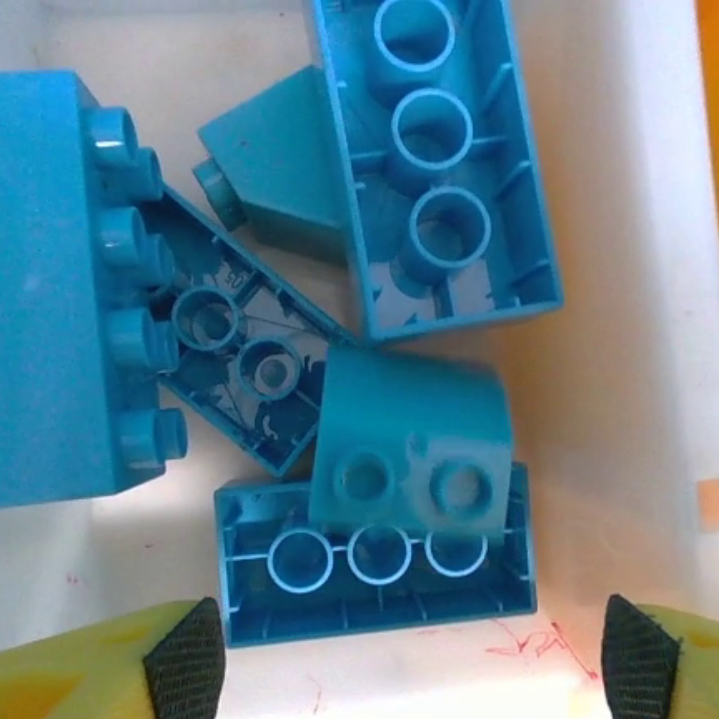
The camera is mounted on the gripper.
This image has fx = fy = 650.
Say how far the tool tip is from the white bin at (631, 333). 0.054 m from the fingertips.
